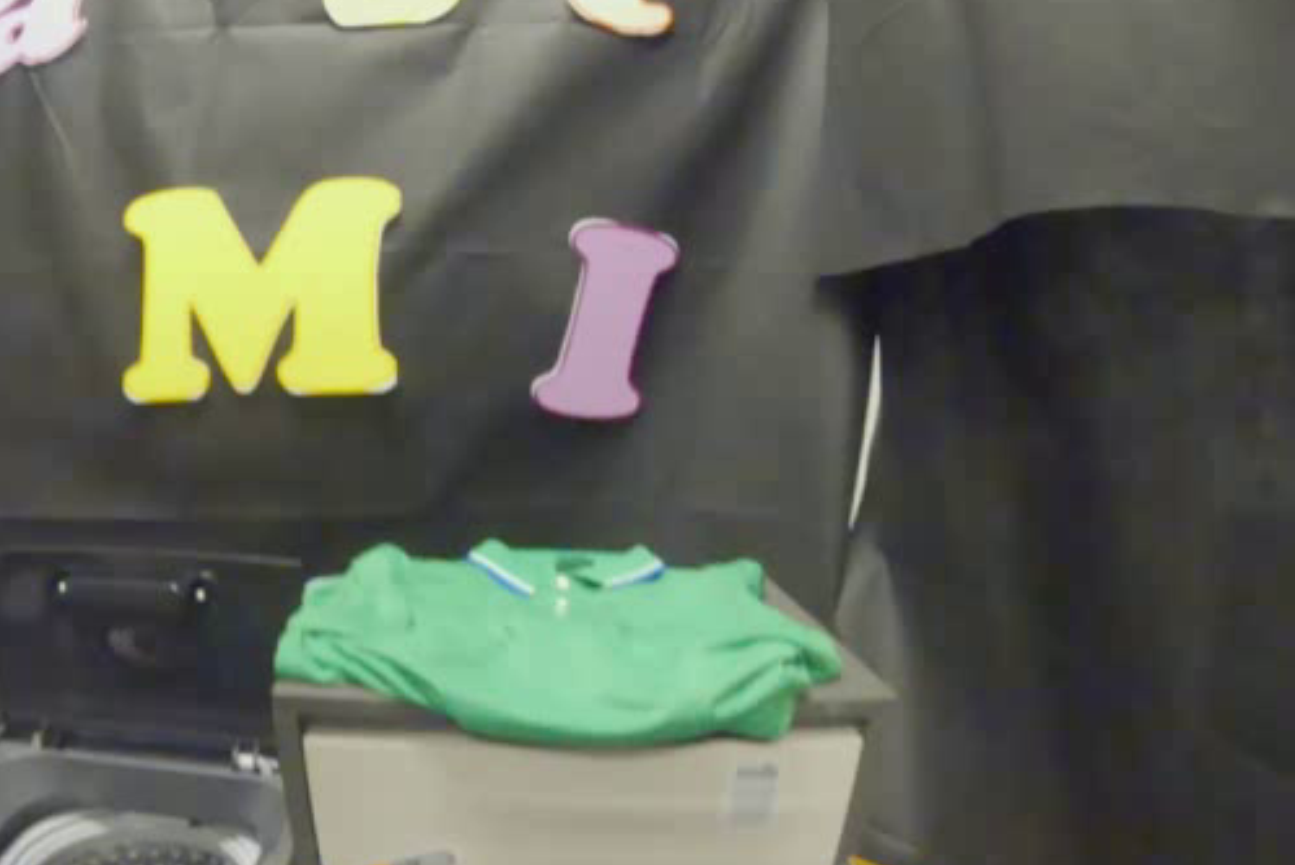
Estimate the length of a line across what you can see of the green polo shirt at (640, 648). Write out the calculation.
Actual span: about 35.0 cm
Opposite edges: (282, 630), (840, 659)
Span in the image = sqrt((840 - 282)^2 + (659 - 630)^2) = 559 px
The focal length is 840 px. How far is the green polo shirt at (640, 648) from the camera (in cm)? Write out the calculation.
Distance = focal length * actual span / span in the image = 840 * 35.0 / 559 = 52.6 cm
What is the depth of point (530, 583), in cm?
66.4
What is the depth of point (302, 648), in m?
0.470
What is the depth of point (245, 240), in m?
0.890
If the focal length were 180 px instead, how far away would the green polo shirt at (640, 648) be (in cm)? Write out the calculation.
Distance = focal length * actual span / span in the image = 180 * 35.0 / 559 = 11.3 cm
